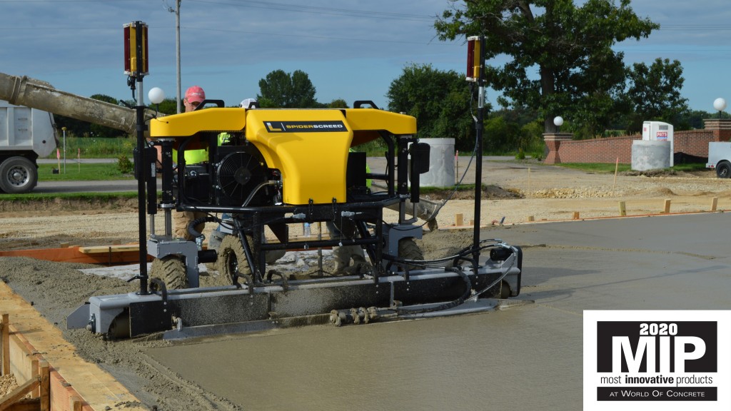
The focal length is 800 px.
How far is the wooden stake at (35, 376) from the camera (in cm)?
511.3
